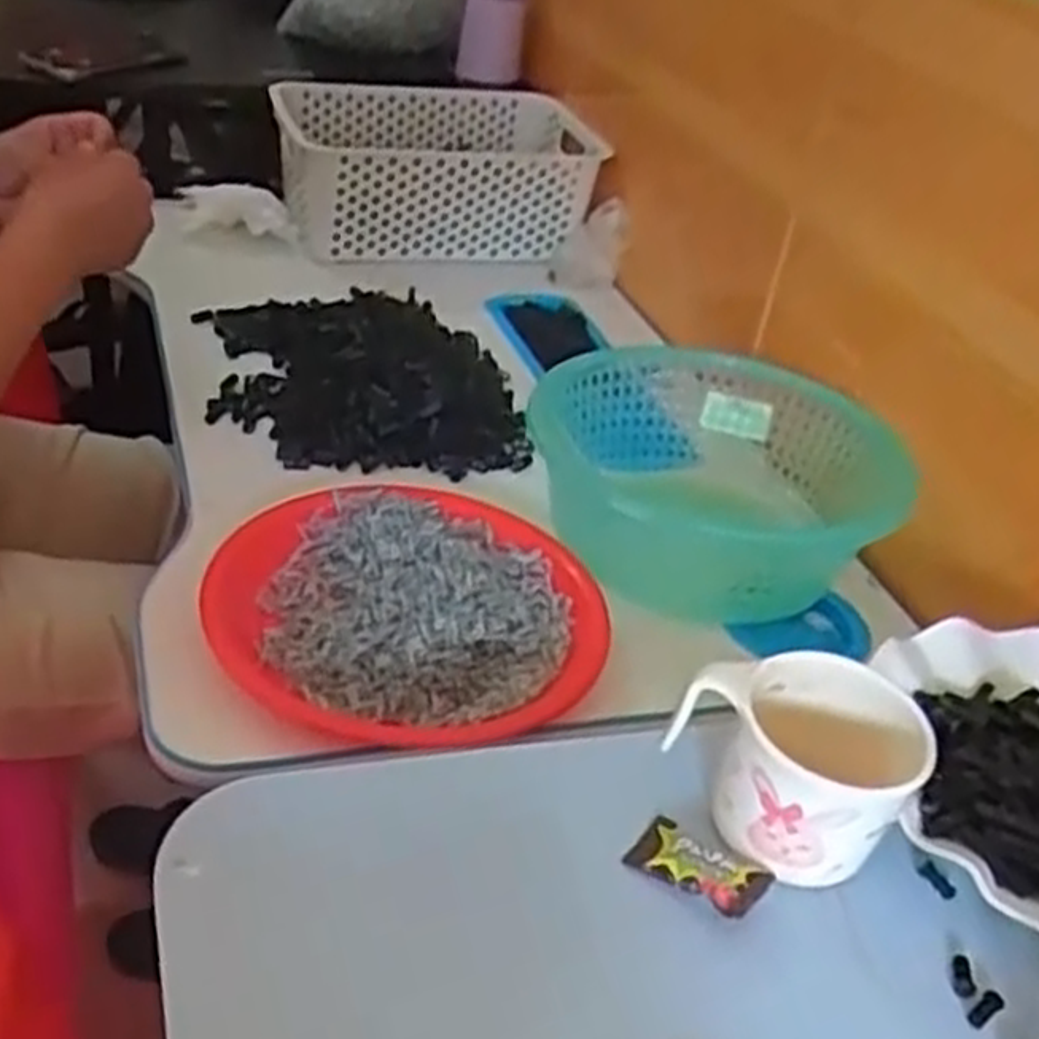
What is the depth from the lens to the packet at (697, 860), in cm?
48.3
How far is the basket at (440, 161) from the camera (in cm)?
115.9
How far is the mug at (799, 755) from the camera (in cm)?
49.9
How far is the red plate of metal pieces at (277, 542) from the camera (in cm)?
68.9
